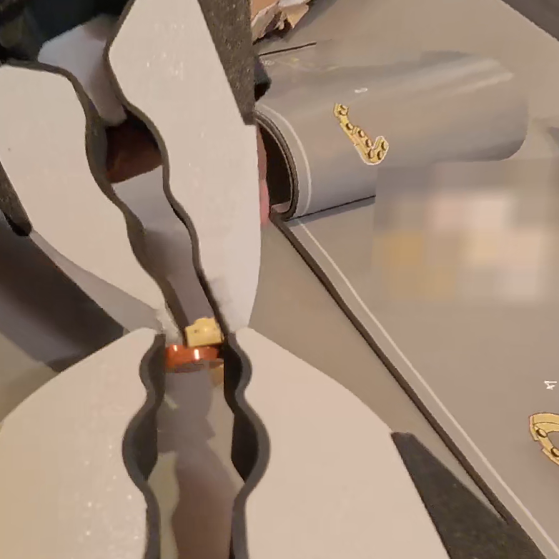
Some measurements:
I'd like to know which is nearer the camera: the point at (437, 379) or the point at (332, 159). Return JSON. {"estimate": "point at (437, 379)"}
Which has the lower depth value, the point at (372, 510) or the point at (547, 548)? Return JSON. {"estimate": "point at (372, 510)"}
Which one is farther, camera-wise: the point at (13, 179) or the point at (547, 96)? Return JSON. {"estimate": "point at (547, 96)"}
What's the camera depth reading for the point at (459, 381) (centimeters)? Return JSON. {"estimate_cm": 22.7}
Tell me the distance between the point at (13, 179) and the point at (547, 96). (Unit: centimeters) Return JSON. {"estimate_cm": 34.6}
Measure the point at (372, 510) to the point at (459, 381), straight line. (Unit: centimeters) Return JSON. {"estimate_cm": 15.7}
